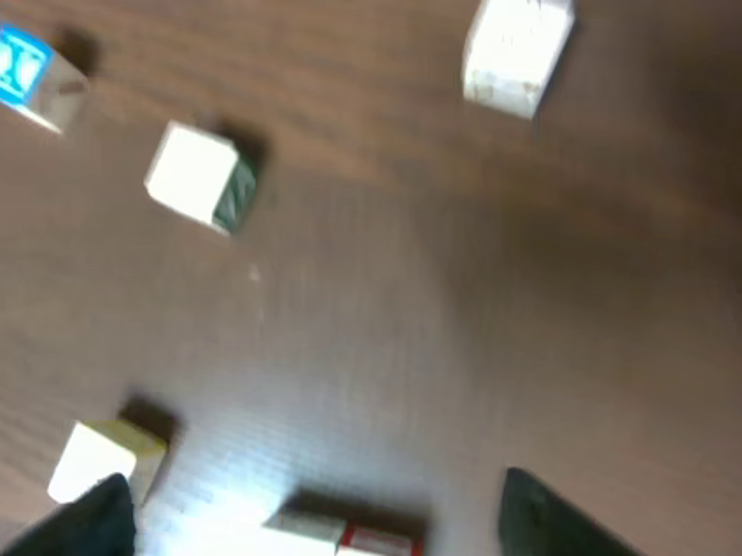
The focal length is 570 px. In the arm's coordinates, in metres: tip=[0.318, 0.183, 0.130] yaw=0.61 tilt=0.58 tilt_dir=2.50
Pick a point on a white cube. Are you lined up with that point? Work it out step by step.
White cube: at (111, 446)
Spot straight below the gripper: (377, 439)
Error right in the picture ≈ -0.103 m
Error up in the picture ≈ -0.002 m
Picture right, in the arm's axes = (cos(yaw), sin(yaw)) = (cos(0.61), sin(0.61)) = (0.820, 0.573)
Picture up, in the arm's axes = (-sin(yaw), cos(yaw)) = (-0.573, 0.820)
Move = error right × picture right + error up × picture up = -0.103 × (0.820, 0.573) + (-0.002) × (-0.573, 0.820) = (-0.083, -0.061) m
Goal = tip + move = (0.318, 0.183) + (-0.083, -0.061) = (0.235, 0.122) m
Length of the move = √((-0.083)² + (-0.061)²) = 0.103 m
Lined up (within 0.02 m)? 0.103 ≥ 0.02, so no
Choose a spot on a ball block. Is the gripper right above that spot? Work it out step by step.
Ball block: at (200, 182)
Spot straight below the gripper: (377, 439)
Error right in the picture ≈ -0.066 m
Error up in the picture ≈ 0.102 m
Picture right, in the arm's axes = (cos(yaw), sin(yaw)) = (cos(0.61), sin(0.61)) = (0.820, 0.573)
Picture up, in the arm's axes = (-sin(yaw), cos(yaw)) = (-0.573, 0.820)
Move = error right × picture right + error up × picture up = -0.066 × (0.820, 0.573) + 0.102 × (-0.573, 0.820) = (-0.113, 0.046) m
Goal = tip + move = (0.318, 0.183) + (-0.113, 0.046) = (0.205, 0.229) m
Length of the move = √((-0.113)² + 0.046²) = 0.122 m
Lined up (within 0.02 m)? 0.122 ≥ 0.02, so no
